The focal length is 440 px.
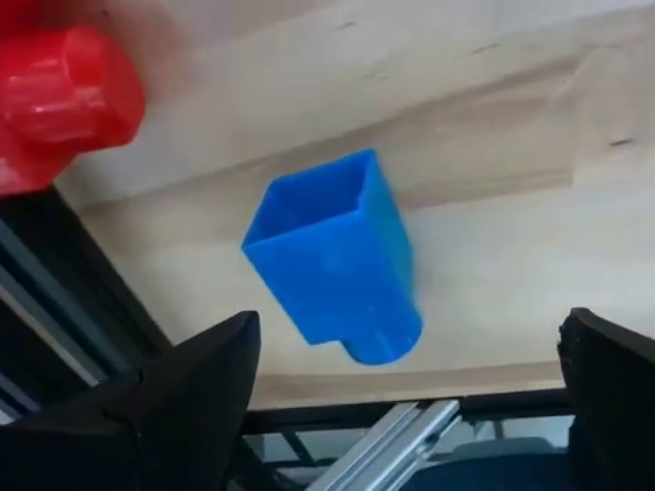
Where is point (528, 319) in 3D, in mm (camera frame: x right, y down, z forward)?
(72, 27, 151)

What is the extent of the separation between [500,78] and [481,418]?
144 millimetres

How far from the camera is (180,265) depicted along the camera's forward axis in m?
0.158

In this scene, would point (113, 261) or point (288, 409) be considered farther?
point (288, 409)

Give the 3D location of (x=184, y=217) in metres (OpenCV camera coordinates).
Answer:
(-0.045, -0.009, 0.144)

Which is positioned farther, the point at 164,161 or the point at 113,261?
the point at 113,261

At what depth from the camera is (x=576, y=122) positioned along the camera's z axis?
0.349 feet

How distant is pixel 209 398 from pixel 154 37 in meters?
0.086

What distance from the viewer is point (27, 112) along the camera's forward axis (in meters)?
0.099

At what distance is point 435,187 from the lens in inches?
4.89

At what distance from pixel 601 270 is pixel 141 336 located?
0.539 ft

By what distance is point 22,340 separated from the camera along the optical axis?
0.578ft

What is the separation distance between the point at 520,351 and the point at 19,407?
0.201 metres

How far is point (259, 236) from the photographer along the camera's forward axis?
0.107 meters

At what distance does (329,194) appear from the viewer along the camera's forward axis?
115 millimetres

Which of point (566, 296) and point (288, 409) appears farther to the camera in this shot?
point (288, 409)

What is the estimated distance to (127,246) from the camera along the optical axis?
0.156 meters

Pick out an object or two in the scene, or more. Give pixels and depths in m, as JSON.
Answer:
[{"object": "red block", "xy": [29, 101], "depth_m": 0.098}, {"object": "blue block", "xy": [335, 255], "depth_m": 0.106}]
